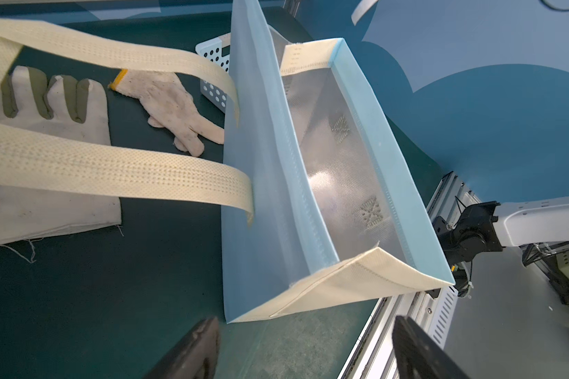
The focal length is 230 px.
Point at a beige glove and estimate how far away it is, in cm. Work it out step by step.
Pixel: (166, 101)
Opposite edges: (154, 126), (186, 91)
Span in pixels = √((186 - 154)² + (126 - 91)²) = 47 px
True span ≈ 8.1 cm
Depth = focal length × true span / span in pixels = 230 × 8.1 / 47 = 39.6 cm
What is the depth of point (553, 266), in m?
0.672
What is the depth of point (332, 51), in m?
0.256
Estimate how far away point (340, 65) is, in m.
0.258
